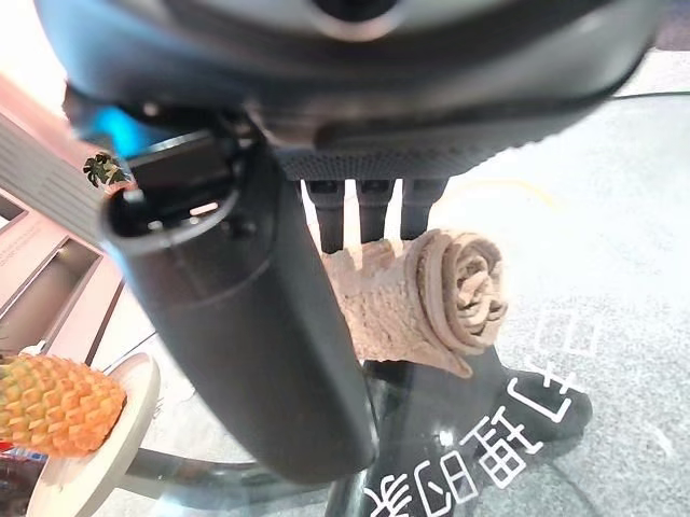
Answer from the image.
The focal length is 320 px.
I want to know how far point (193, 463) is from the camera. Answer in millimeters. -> 286
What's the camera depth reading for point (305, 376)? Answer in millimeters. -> 76
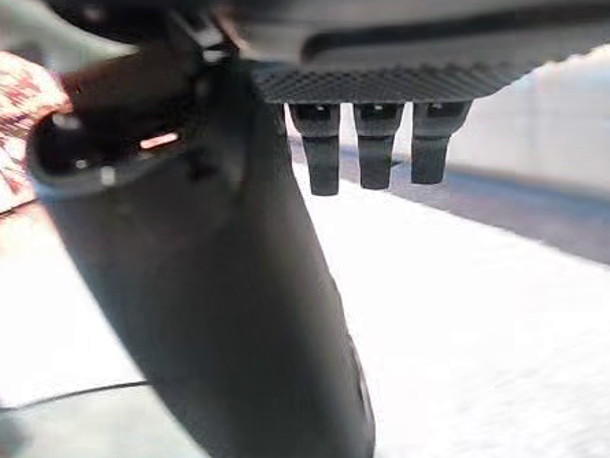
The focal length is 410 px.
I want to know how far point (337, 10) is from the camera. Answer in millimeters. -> 50
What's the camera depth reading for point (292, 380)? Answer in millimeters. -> 86
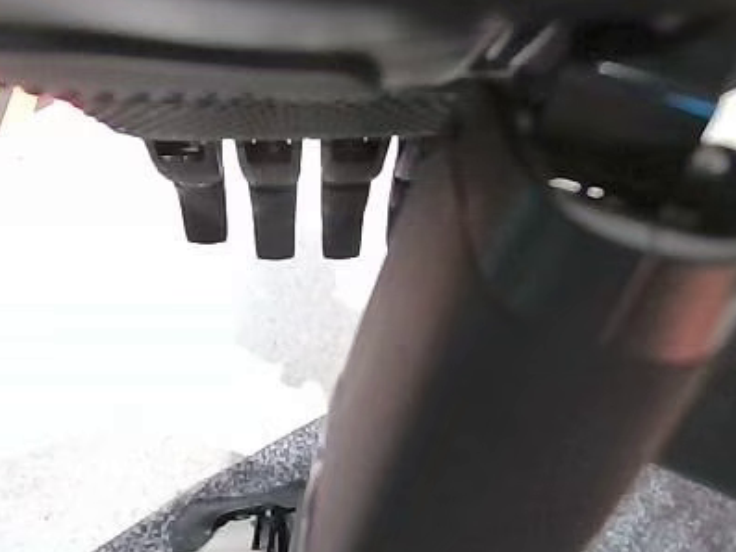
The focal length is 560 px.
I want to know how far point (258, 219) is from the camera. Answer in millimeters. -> 157
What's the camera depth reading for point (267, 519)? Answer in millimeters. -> 471
